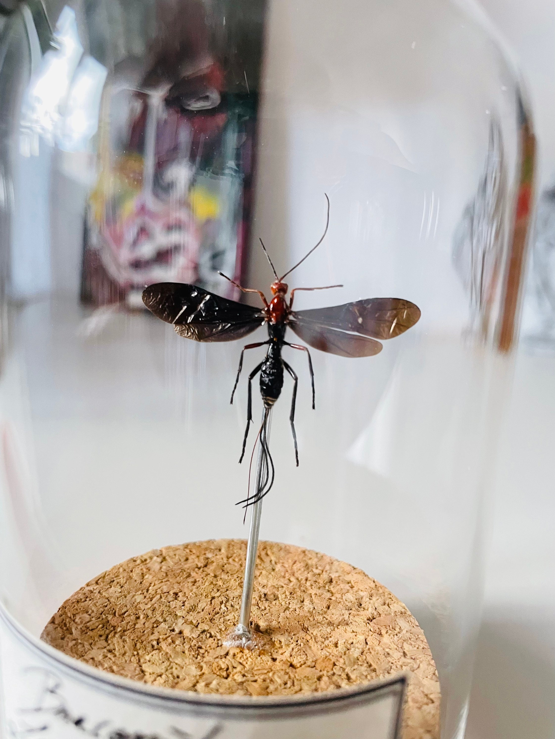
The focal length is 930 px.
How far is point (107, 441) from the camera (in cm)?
14.7
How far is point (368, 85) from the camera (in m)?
0.113
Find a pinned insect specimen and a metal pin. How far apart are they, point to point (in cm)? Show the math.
Pinned insect specimen: at (276, 317), depth ~ 10.8 cm
Metal pin: at (250, 564), depth ~ 11.4 cm
Difference in the image plane ~ 3.0 cm
Depth difference = 11.4 - 10.8 = 0.6 cm
Distance = sqrt(difference in the image plane**2 + depth difference**2) = sqrt(3.0**2 + 0.6**2) = 3.1 cm
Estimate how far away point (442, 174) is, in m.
0.115
